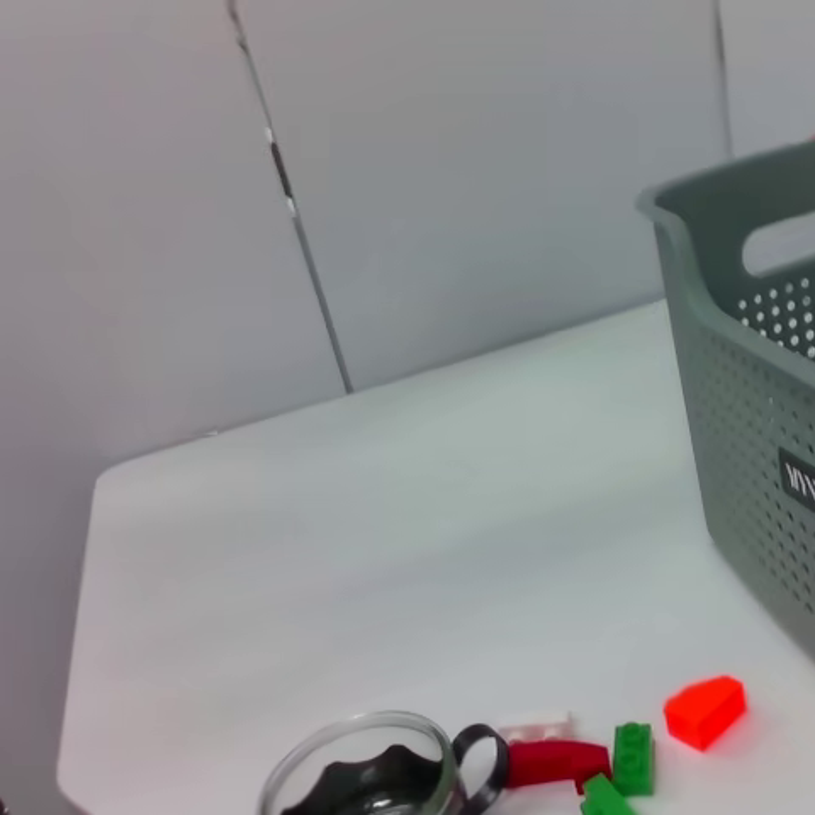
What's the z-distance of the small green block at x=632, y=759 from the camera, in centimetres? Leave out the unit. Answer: 44.0
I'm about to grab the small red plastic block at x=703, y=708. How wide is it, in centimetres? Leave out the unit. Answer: 2.3
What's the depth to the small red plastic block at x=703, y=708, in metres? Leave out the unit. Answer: 0.450
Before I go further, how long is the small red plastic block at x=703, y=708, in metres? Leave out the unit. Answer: 0.036
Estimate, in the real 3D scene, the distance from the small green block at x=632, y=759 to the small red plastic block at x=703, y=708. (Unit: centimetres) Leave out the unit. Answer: 3.8
